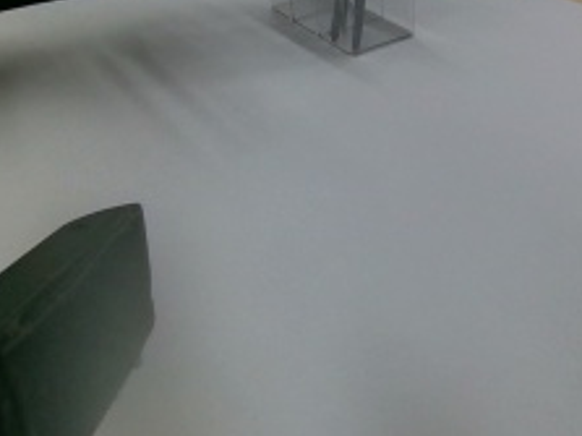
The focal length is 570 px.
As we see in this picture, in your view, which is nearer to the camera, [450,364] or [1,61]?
[450,364]

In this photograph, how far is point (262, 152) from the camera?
1.019 ft

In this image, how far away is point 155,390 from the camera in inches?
8.09

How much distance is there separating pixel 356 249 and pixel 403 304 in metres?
0.036

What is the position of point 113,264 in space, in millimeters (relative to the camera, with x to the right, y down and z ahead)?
(-24, 6, 82)

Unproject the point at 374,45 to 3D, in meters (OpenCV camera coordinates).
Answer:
(0.060, -0.122, 0.394)

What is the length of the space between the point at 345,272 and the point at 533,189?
10.1 centimetres

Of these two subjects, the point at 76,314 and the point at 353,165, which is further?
the point at 353,165

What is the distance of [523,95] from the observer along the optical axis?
0.322 metres

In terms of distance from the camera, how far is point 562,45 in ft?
1.197

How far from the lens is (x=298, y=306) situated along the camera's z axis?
0.223 meters

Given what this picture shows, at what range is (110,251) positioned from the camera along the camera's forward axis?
0.081 m

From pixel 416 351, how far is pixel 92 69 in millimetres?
331

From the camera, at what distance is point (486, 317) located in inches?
8.07

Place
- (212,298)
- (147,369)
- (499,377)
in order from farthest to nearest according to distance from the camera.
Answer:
1. (212,298)
2. (147,369)
3. (499,377)

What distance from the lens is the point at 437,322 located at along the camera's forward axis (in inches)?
8.16

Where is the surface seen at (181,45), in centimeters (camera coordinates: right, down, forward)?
(-8.3, -13.2, 44.0)

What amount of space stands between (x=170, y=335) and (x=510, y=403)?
12.4 cm

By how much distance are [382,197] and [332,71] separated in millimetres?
141

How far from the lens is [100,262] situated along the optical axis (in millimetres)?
78

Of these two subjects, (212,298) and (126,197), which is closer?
(212,298)

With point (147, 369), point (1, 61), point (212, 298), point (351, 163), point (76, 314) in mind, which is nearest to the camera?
point (76, 314)

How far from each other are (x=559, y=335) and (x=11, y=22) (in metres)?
0.528
